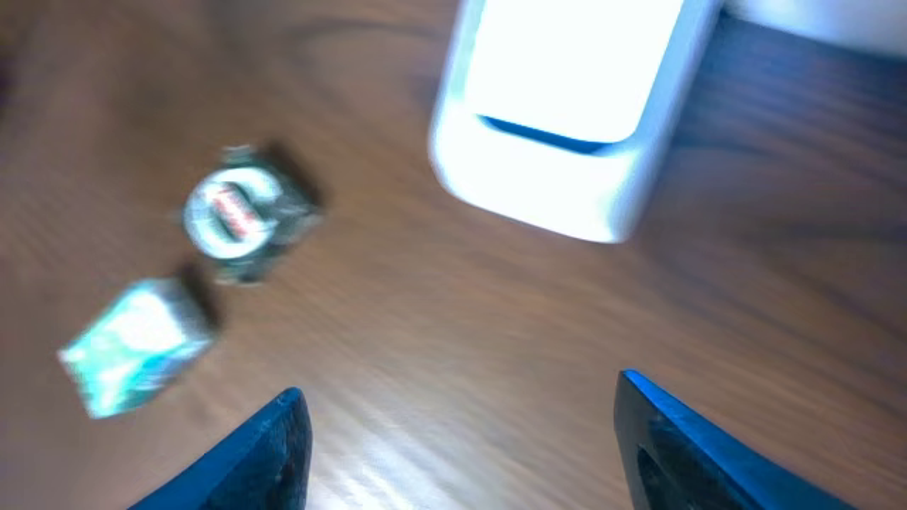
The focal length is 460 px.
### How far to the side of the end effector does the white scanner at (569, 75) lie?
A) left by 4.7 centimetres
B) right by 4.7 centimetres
B) right by 4.7 centimetres

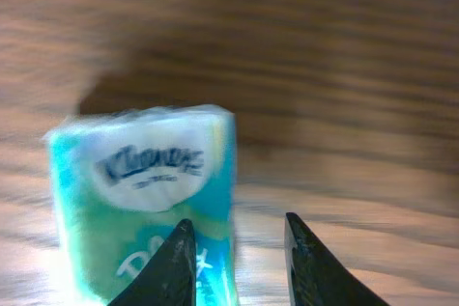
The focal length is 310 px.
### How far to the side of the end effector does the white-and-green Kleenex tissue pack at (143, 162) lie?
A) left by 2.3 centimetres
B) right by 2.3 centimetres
A) left by 2.3 centimetres

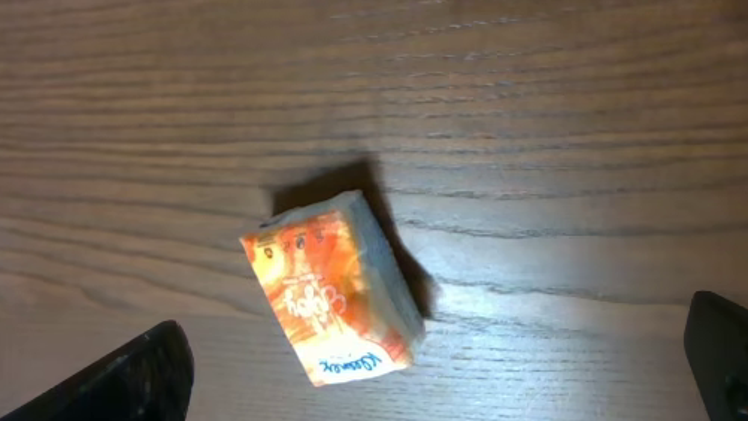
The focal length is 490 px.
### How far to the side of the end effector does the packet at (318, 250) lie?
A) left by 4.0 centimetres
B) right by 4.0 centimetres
A) left by 4.0 centimetres

